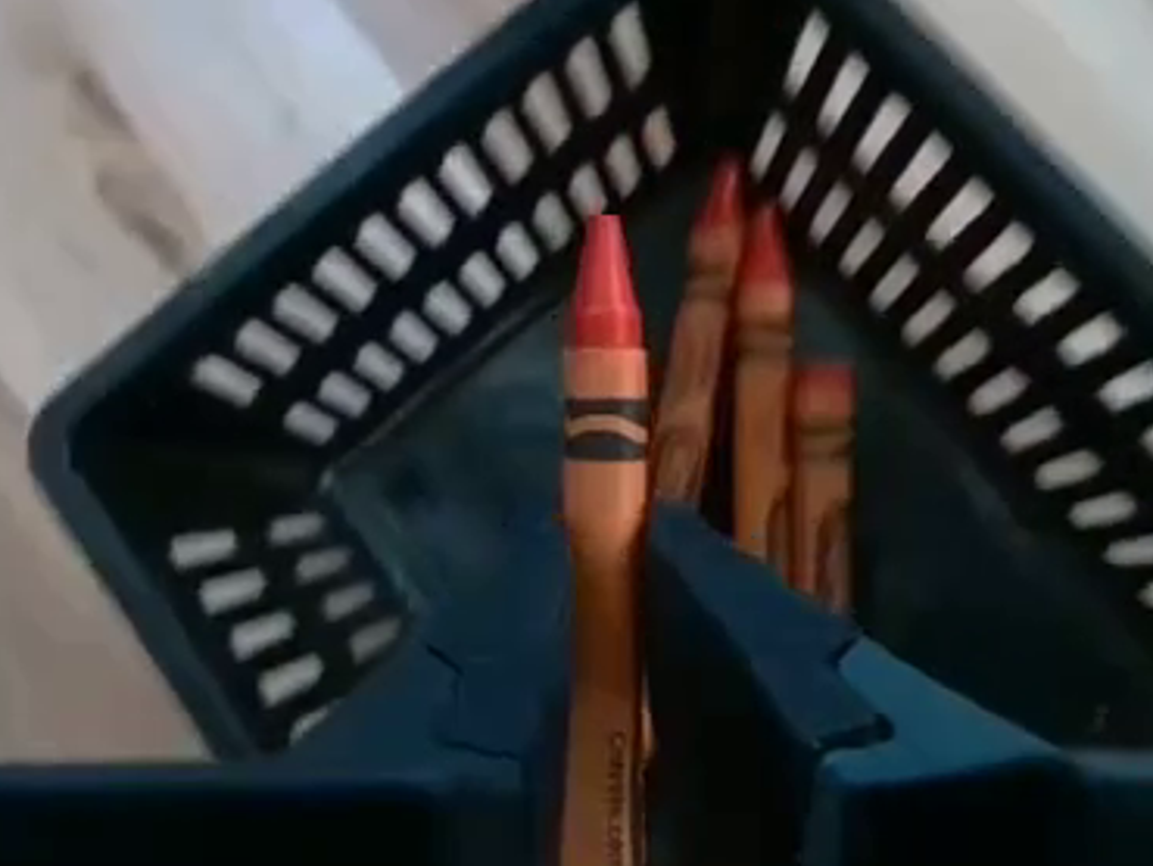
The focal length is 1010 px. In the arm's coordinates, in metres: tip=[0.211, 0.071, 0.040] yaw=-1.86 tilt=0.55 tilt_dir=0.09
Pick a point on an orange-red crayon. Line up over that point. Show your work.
Orange-red crayon: at (602, 350)
Going straight down, the gripper lands at: (663, 540)
Offset right in the picture ~ -0.001 m
Offset up in the picture ~ 0.022 m
Picture right, in the arm's axes = (cos(yaw), sin(yaw)) = (cos(-1.86), sin(-1.86)) = (-0.285, -0.958)
Picture up, in the arm's axes = (-sin(yaw), cos(yaw)) = (0.958, -0.285)
Move = offset right * picture right + offset up * picture up = -0.001 * (-0.285, -0.958) + 0.022 * (0.958, -0.285) = (0.021, -0.005) m
Target = tip + move = (0.211, 0.071) + (0.021, -0.005) = (0.232, 0.066) m
Length of the move = sqrt(0.021**2 + (-0.005)**2) = 0.022 m
Lined up before moving (within 0.02 m)? 0.022 >= 0.02, so no
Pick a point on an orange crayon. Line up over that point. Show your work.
Orange crayon: at (824, 381)
Going straight down, the gripper lands at: (663, 540)
Offset right in the picture ~ 0.026 m
Offset up in the picture ~ 0.024 m
Picture right, in the arm's axes = (cos(yaw), sin(yaw)) = (cos(-1.86), sin(-1.86)) = (-0.285, -0.958)
Picture up, in the arm's axes = (-sin(yaw), cos(yaw)) = (0.958, -0.285)
Move = offset right * picture right + offset up * picture up = 0.026 * (-0.285, -0.958) + 0.024 * (0.958, -0.285) = (0.016, -0.032) m
Target = tip + move = (0.211, 0.071) + (0.016, -0.032) = (0.227, 0.039) m
Length of the move = sqrt(0.016**2 + (-0.032)**2) = 0.036 m
Lined up before moving (within 0.02 m)? 0.036 >= 0.02, so no
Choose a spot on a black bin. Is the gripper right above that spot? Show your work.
Black bin: at (1148, 568)
Going straight down, the gripper lands at: (663, 540)
Offset right in the picture ~ 0.067 m
Offset up in the picture ~ -0.003 m
Picture right, in the arm's axes = (cos(yaw), sin(yaw)) = (cos(-1.86), sin(-1.86)) = (-0.285, -0.958)
Picture up, in the arm's axes = (-sin(yaw), cos(yaw)) = (0.958, -0.285)
Move = offset right * picture right + offset up * picture up = 0.067 * (-0.285, -0.958) + (-0.003) * (0.958, -0.285) = (-0.022, -0.063) m
Target = tip + move = (0.211, 0.071) + (-0.022, -0.063) = (0.189, 0.008) m
Length of the move = sqrt((-0.022)**2 + (-0.063)**2) = 0.067 m
Lined up (within 0.02 m)? 0.067 >= 0.02, so no
